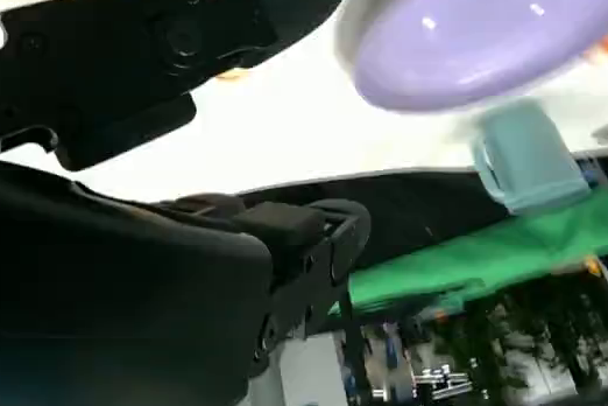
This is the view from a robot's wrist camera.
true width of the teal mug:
8.9 cm
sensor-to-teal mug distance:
44.9 cm
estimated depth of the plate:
31.5 cm
